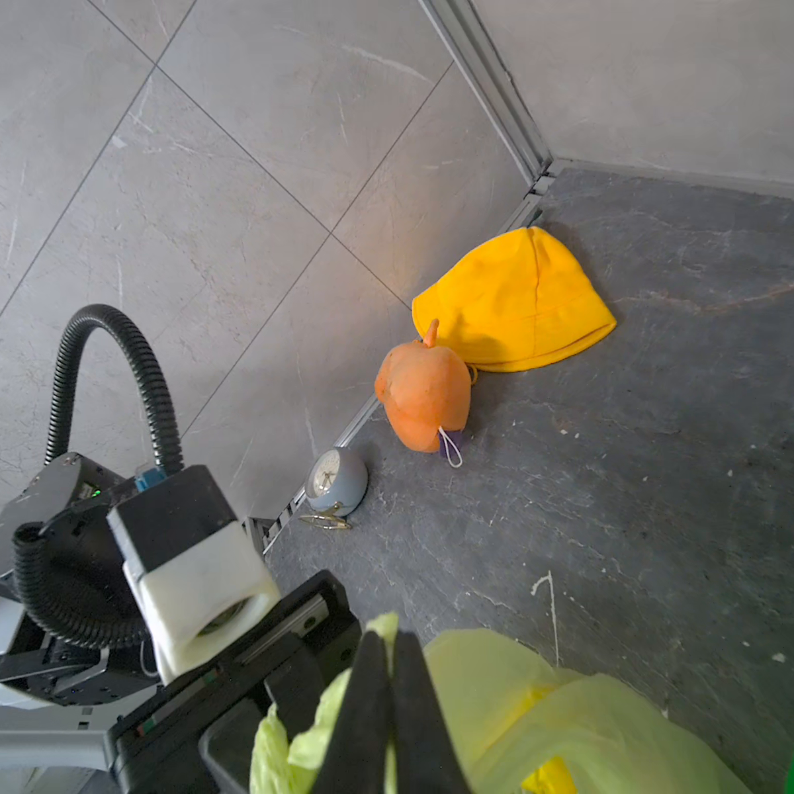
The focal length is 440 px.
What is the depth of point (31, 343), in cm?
52.2
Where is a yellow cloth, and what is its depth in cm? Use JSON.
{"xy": [519, 312], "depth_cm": 52.5}
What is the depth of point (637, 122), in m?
0.48
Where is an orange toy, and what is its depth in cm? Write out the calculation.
Position in the image: (422, 382)
Opposite edges: (387, 415), (465, 366)
Size in pixels = √((465 - 387)² + (415 - 366)²) = 92 px
Actual size ≈ 10.1 cm
Depth = focal length · actual size / size in pixels = 440 · 10.1 / 92 = 48.3 cm
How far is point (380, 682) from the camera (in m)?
0.08
